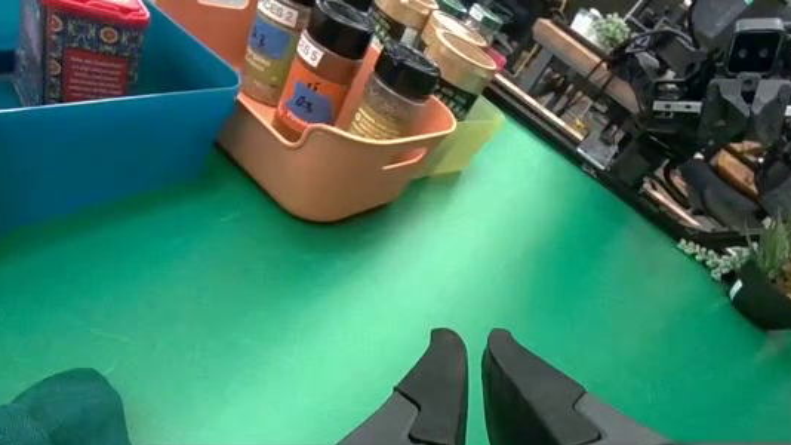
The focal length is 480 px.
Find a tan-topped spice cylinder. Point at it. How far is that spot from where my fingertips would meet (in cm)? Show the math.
Where the fingertips would meet: at (471, 355), depth ~ 11.0 cm
Tan-topped spice cylinder: at (467, 66), depth ~ 40.4 cm
Ahead = object depth - fingertip depth = 40.4 - 11.0 = 29.4 cm
Right of the fingertips ~ 2.4 cm
Down from the fingertips ~ -19.3 cm
Total distance = sqrt(ahead**2 + right**2 + down**2) = sqrt(29.4**2 + 2.4**2 + (-19.3)**2) = 35.3 cm
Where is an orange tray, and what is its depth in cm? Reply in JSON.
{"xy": [331, 175], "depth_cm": 29.9}
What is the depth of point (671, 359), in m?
0.47
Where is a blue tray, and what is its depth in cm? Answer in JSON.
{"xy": [48, 160], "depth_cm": 20.5}
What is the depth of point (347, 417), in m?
0.23
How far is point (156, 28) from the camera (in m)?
0.30
